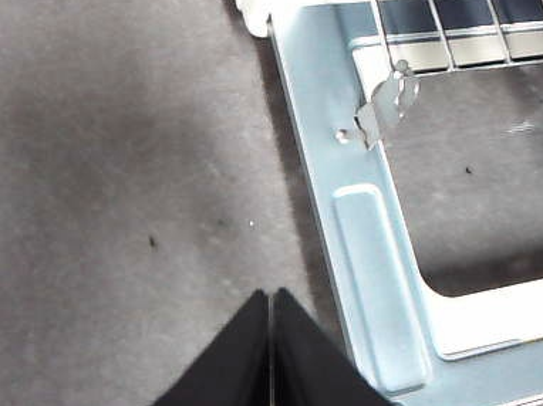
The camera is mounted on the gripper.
Q1. What is the depth separation between pixel [361, 364] and pixel [420, 202], the farther of the two?
A1. 70 millimetres

Q2. Tell me how far into the scene the table near [22, 166] sits, measured from the camera.
A2. 258 millimetres

Q3. What is the distance between pixel [329, 357] and the table near [22, 166], measured point to point?
A3. 201 millimetres

Q4. Need to know the nearer one: pixel [329, 357] or pixel [70, 81].
A4. pixel [329, 357]

Q5. Pixel [179, 39] — depth?
A5. 290 millimetres

